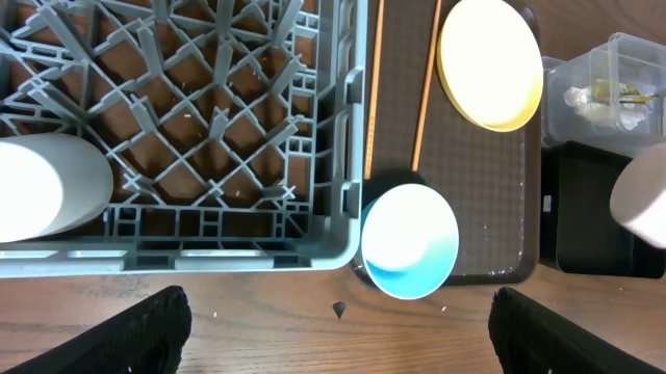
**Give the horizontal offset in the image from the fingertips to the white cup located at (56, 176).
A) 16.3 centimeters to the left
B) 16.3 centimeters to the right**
A

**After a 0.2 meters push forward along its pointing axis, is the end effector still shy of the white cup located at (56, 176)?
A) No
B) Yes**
A

